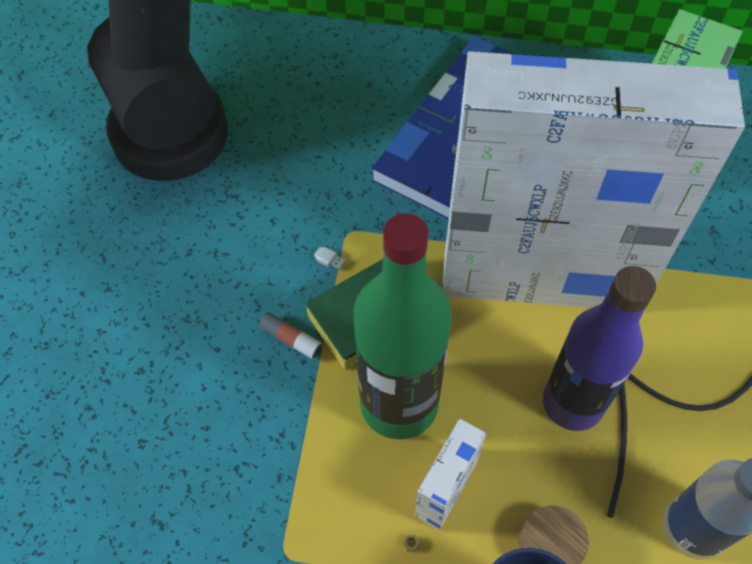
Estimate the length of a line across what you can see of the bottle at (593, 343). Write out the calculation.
True size: about 5.8 cm
Endpoints: (568, 331), (635, 364)
Apparent size = sqrt((635 - 568)^2 + (364 - 331)^2) = 75 px
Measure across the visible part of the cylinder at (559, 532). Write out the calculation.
True size: about 5.6 cm
Endpoints: (525, 522), (588, 542)
Apparent size = sqrt((588 - 525)^2 + (542 - 522)^2) = 66 px
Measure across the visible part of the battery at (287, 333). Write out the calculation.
True size: about 6.8 cm
Endpoints: (261, 318), (319, 352)
Apparent size = sqrt((319 - 261)^2 + (352 - 318)^2) = 67 px
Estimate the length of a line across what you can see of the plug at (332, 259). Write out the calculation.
True size: about 3.1 cm
Endpoints: (316, 251), (342, 264)
Apparent size = sqrt((342 - 316)^2 + (264 - 251)^2) = 29 px
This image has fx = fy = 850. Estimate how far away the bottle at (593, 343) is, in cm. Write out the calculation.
Distance from the camera = focal length * true size / apparent size = 850 * 5.8 / 75 = 65.7 cm
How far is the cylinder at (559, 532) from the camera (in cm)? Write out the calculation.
Distance from the camera = focal length * true size / apparent size = 850 * 5.6 / 66 = 72.1 cm
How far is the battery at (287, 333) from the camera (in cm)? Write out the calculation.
Distance from the camera = focal length * true size / apparent size = 850 * 6.8 / 67 = 86.3 cm
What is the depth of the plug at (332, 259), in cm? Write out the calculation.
Distance from the camera = focal length * true size / apparent size = 850 * 3.1 / 29 = 90.9 cm
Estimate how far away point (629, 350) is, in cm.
67.0
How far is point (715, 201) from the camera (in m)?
0.932
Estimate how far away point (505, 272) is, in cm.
82.3
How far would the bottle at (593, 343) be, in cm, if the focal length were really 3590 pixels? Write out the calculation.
Distance from the camera = focal length * true size / apparent size = 3590 * 5.8 / 75 = 277.6 cm
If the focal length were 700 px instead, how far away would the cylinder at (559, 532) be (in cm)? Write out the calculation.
Distance from the camera = focal length * true size / apparent size = 700 * 5.6 / 66 = 59.4 cm
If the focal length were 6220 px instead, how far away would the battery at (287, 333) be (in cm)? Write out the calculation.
Distance from the camera = focal length * true size / apparent size = 6220 * 6.8 / 67 = 631.3 cm
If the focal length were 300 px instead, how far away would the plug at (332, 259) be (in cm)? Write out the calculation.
Distance from the camera = focal length * true size / apparent size = 300 * 3.1 / 29 = 32.1 cm
